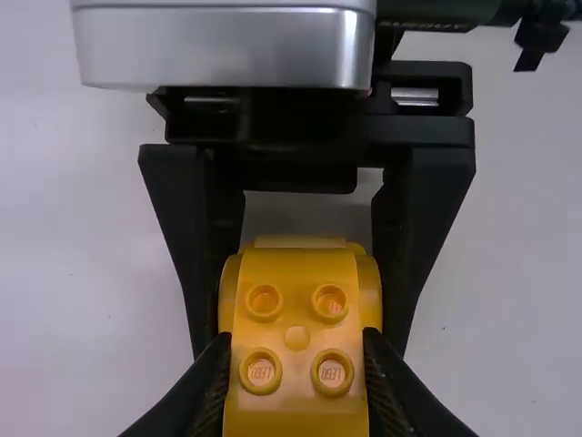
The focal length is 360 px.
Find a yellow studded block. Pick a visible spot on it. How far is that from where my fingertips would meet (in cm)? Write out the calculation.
Where the fingertips would meet: pixel (300, 350), depth ~ 9.5 cm
Yellow studded block: pixel (296, 314), depth ~ 9.2 cm
Forward = object depth - fingertip depth = 9.2 - 9.5 = -0.3 cm
Right of the fingertips ~ -0.1 cm
Down from the fingertips ~ -1.1 cm
Straight-line distance = sqrt(forward**2 + right**2 + down**2) = sqrt((-0.3)**2 + (-0.1)**2 + (-1.1)**2) = 1.1 cm
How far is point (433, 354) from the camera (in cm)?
13.7
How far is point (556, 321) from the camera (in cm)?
14.3
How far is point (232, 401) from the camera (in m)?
0.080
